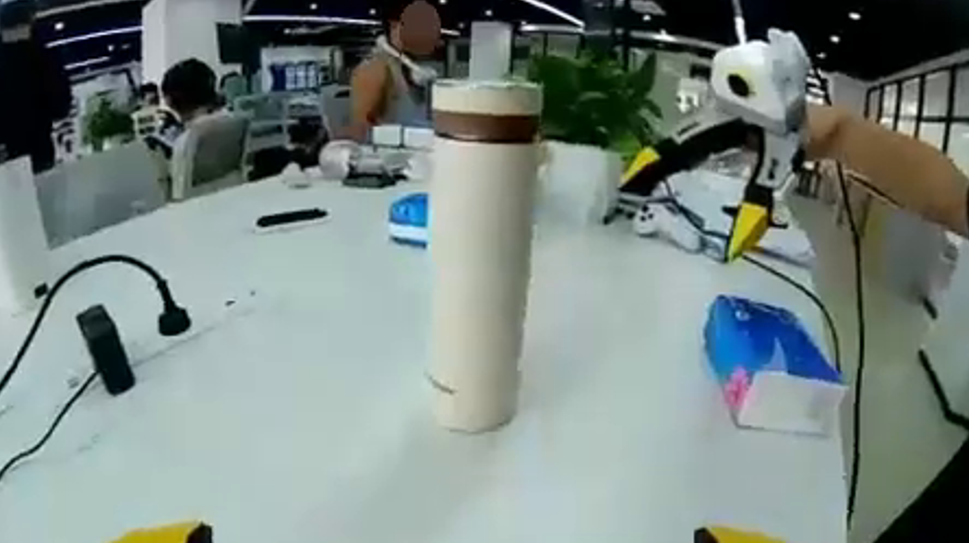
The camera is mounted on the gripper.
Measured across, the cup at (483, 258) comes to 2.2 inches.
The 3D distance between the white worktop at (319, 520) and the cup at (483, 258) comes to 6.9 inches.
